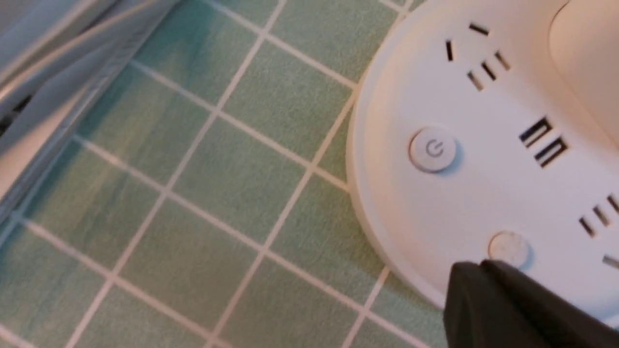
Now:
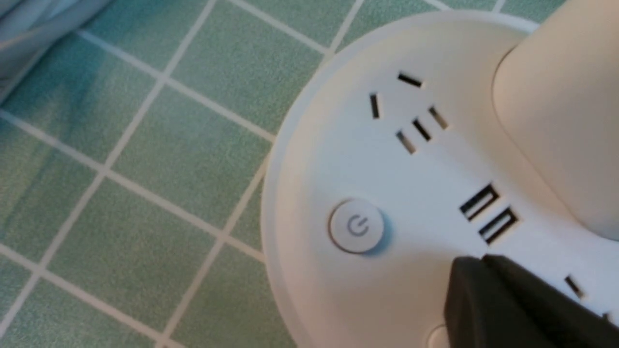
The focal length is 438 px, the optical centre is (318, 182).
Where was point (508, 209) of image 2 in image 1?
[560, 138]
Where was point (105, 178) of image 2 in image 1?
[217, 117]
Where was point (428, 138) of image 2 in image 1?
[494, 78]
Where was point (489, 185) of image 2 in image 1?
[544, 118]
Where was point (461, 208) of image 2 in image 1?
[520, 136]
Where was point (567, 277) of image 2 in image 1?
[609, 196]
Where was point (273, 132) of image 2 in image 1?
[355, 79]
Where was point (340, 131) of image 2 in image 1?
[419, 73]
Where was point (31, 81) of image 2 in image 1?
[155, 37]
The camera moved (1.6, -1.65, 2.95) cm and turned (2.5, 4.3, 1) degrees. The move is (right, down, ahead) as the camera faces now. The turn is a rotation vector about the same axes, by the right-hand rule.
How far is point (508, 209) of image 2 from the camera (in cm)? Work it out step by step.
In image 1: (560, 138)
Lens distortion: small
Corrected for the turn = (560, 138) rotated by (-2.5, -4.3, -1) degrees = (517, 155)
Parallax in y = 155 - 209 = -54 px
Pixels from centre = 155 - 182 = -27 px
Depth = (focal length × move down - pixels from centre × move ahead) / parallax = (438 × (-1.65) - (-27) × 2.95) / (-54) = (-722.7 - (-79.65)) / (-54) = -643.05 / (-54) = 11.9 cm
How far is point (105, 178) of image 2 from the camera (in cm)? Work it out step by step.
In image 1: (217, 117)
Lens distortion: small
Corrected for the turn = (217, 117) rotated by (-2.5, -4.3, -1) degrees = (181, 137)
Parallax in x = 181 - 105 = 76 px
Pixels from centre = 181 - 318 = -137 px
Depth = (focal length × move right - pixels from centre × move ahead) / parallax = (438 × 1.6 - (-137) × 2.95) / 76 = (700.8 - (-404.15)) / 76 = 1104.95 / 76 = 14.5 cm
